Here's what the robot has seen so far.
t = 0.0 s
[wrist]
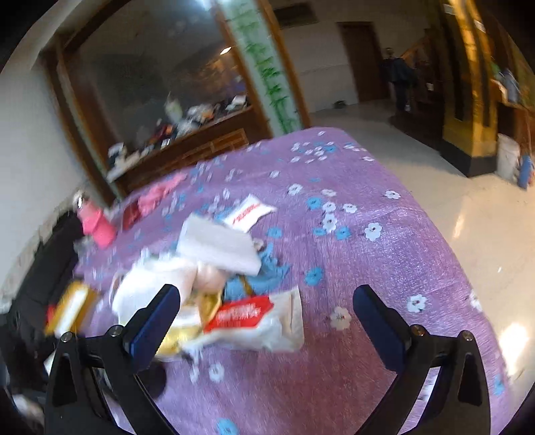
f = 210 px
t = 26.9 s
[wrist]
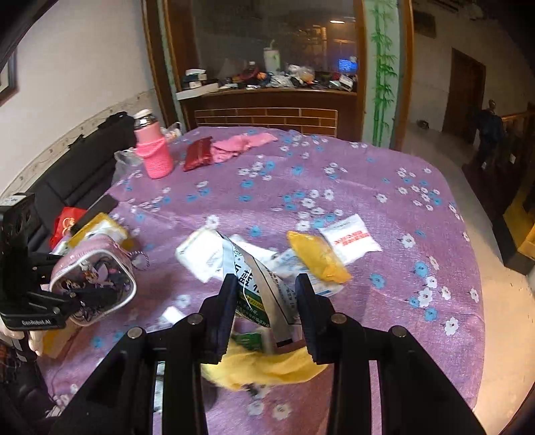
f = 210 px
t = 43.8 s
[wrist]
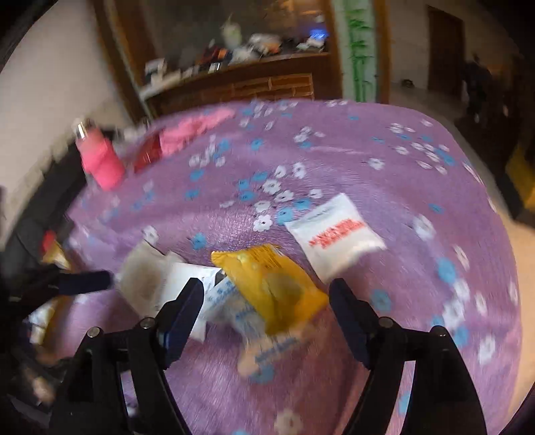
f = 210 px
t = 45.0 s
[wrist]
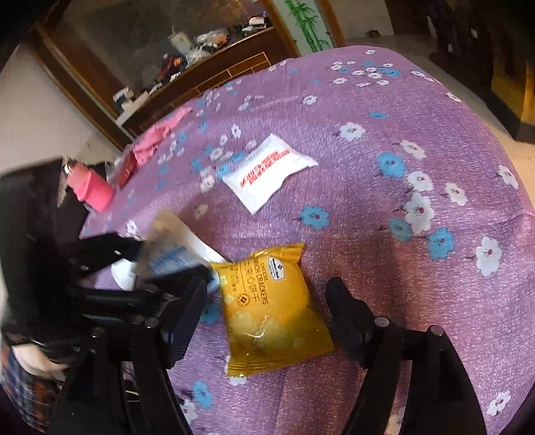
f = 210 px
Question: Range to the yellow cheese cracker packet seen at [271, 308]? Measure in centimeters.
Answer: Roughly 10.7 cm.

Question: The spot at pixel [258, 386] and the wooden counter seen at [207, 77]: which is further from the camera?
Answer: The wooden counter seen at [207, 77], by depth.

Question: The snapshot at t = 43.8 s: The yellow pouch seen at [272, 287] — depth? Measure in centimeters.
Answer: 13.2 cm from the camera.

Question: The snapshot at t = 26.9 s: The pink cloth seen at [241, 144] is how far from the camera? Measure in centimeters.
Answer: 51.6 cm from the camera.

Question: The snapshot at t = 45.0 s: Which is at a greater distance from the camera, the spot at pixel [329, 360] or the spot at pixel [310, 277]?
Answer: The spot at pixel [310, 277], by depth.

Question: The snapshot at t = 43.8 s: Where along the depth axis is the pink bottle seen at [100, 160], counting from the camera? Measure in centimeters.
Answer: The depth is 32.0 cm.

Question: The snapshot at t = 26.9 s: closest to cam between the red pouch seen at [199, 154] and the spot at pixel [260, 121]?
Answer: Pretty sure it's the red pouch seen at [199, 154].

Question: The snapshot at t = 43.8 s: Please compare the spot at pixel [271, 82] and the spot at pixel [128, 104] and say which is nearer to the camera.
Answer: That would be the spot at pixel [271, 82].

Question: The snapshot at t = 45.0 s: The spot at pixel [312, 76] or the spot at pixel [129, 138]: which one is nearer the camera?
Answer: The spot at pixel [312, 76] is closer.

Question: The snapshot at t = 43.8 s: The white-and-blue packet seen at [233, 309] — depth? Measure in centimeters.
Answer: That's 14.3 cm.

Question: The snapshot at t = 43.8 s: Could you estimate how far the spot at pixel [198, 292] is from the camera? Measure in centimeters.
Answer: About 10.8 cm from the camera.

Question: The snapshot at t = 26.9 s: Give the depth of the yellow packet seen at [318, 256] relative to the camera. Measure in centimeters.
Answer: It's roughly 23.0 cm from the lens.

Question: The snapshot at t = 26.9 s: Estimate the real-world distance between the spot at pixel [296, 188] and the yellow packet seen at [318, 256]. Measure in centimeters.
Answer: About 20.1 cm apart.

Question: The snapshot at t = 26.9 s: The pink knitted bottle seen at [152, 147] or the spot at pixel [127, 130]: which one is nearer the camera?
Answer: Closer: the pink knitted bottle seen at [152, 147]

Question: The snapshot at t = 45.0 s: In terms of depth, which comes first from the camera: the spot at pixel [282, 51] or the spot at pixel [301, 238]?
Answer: The spot at pixel [301, 238].

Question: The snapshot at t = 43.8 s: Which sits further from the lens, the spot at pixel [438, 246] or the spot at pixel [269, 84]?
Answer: The spot at pixel [269, 84], it's more distant.

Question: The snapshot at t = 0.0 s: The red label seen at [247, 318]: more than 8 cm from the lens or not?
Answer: yes

